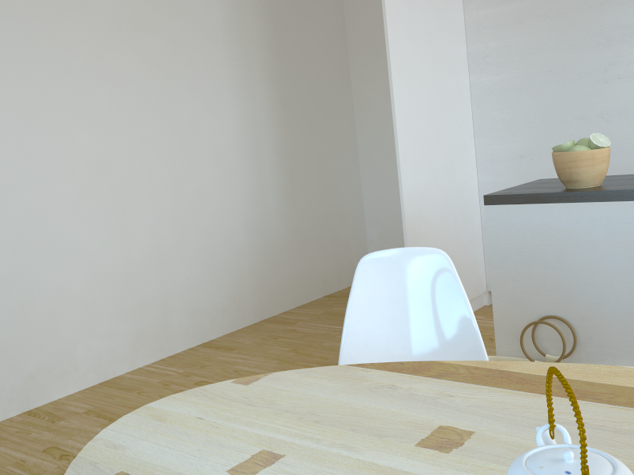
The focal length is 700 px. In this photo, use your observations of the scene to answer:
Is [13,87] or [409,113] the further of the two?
[409,113]

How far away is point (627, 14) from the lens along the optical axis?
3983 mm

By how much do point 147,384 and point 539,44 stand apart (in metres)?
3.08

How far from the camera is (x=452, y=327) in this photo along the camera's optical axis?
197 centimetres

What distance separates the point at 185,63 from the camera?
446 cm

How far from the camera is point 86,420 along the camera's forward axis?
3.41m

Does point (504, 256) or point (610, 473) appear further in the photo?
point (504, 256)

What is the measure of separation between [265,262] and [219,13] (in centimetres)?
177

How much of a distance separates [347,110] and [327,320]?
1.93 meters

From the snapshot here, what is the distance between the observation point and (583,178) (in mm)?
2611

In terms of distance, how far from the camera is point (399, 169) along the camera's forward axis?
3.95 metres

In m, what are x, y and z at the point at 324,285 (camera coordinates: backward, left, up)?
(-5.62, -0.06, -0.38)

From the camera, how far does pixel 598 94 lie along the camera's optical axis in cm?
416

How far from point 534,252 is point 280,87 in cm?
298

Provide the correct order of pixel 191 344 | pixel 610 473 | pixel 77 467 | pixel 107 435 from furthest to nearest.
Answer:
pixel 191 344
pixel 107 435
pixel 77 467
pixel 610 473

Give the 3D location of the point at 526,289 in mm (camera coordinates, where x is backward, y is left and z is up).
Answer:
(-2728, -802, -198)

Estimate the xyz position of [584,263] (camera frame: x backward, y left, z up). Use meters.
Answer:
(-2.57, -0.97, -0.09)

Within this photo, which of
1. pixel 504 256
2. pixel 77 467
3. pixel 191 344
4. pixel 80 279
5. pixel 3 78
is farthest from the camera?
pixel 191 344

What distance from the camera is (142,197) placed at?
13.8 feet

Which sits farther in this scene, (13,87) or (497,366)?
(13,87)

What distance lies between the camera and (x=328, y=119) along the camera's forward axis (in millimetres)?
5653

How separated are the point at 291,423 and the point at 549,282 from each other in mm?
1672

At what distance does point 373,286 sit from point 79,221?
238 centimetres
